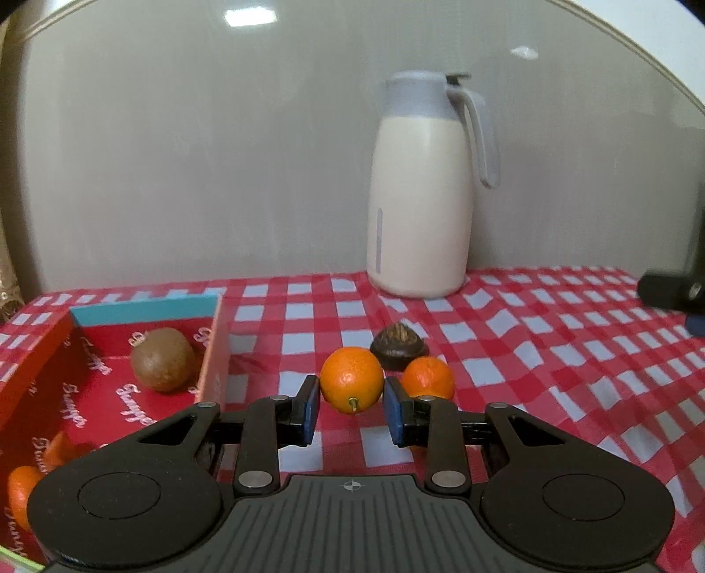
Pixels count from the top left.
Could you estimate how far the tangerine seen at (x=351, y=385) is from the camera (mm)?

About 136mm from the camera.

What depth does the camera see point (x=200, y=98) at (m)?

About 0.349m from the camera.

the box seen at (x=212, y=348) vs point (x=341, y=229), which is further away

I think point (x=341, y=229).

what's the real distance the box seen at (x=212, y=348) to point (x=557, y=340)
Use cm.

It's about 31.2cm.

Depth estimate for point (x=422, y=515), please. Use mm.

Approximately 51mm.

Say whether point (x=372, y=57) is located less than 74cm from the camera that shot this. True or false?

True.

